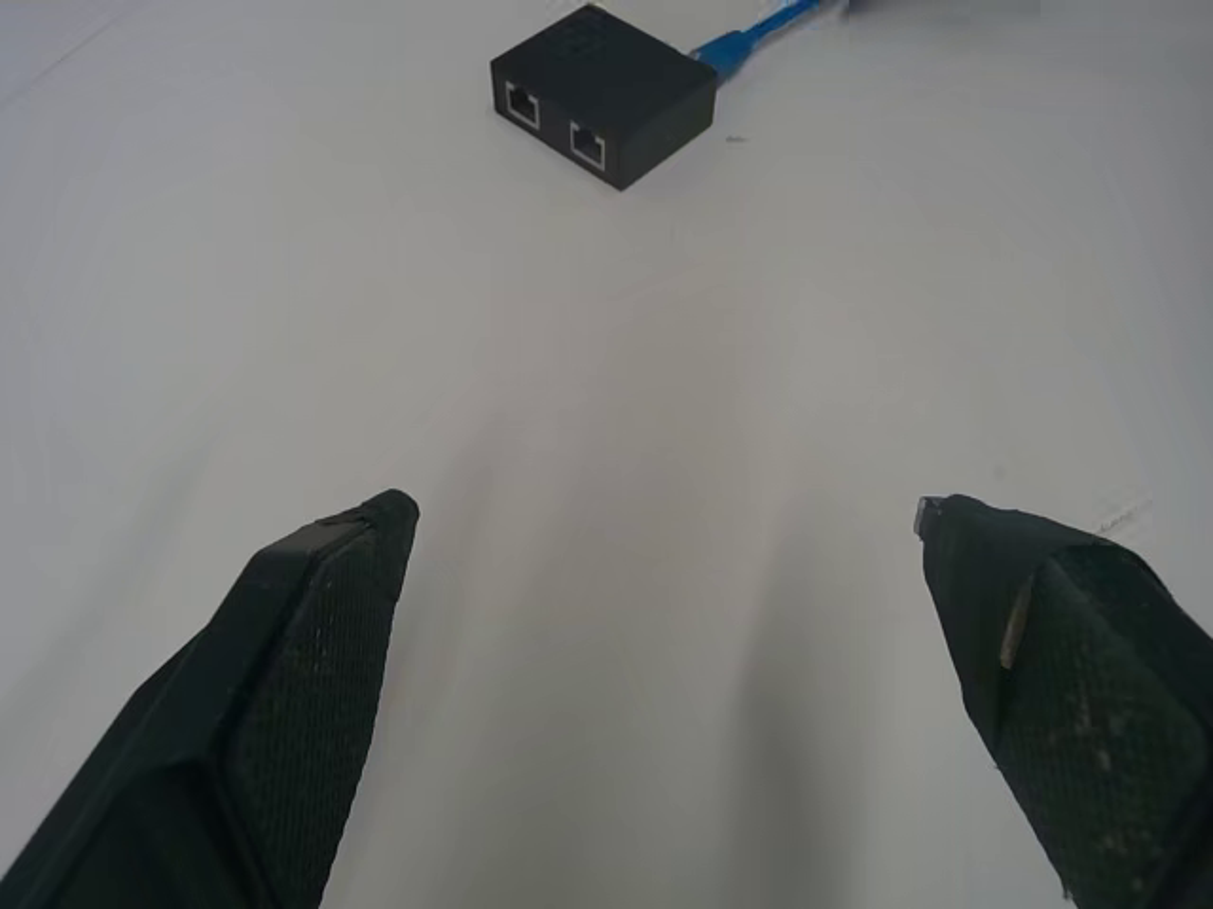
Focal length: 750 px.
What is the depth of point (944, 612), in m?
0.094
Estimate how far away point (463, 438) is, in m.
0.176
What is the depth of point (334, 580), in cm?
7.5
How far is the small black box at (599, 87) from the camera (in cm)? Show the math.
Actual size ≈ 5.9 cm
Edge pixels: (527, 42), (687, 143)
Size in the image = √((687 − 527)² + (143 − 42)²) = 189 px
Distance = focal length × actual size ÷ size in the image = 750 × 5.9 ÷ 189 = 23.4 cm
